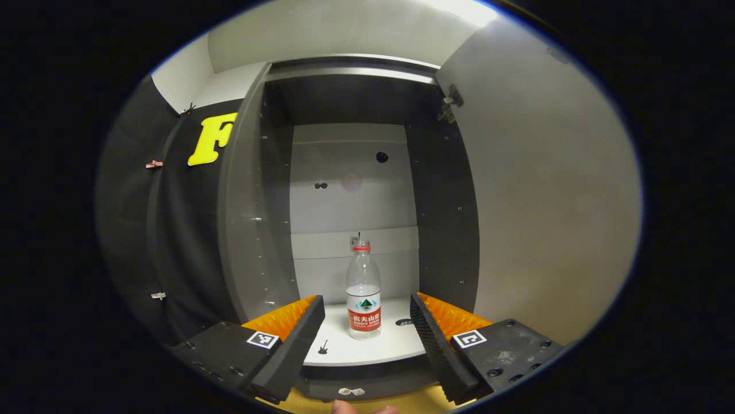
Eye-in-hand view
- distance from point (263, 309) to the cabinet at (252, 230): 5.6 in.
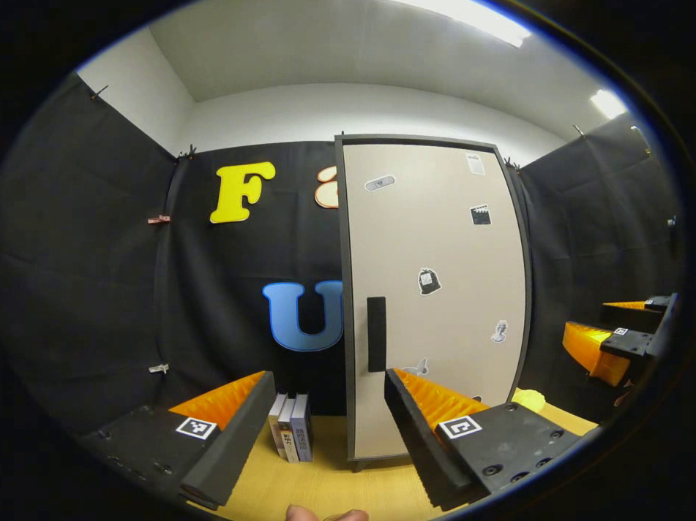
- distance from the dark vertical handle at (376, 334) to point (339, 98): 54.5 in.
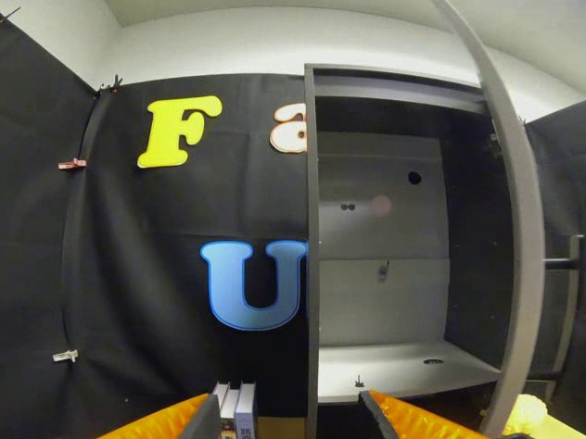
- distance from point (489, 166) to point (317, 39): 40.9 in.
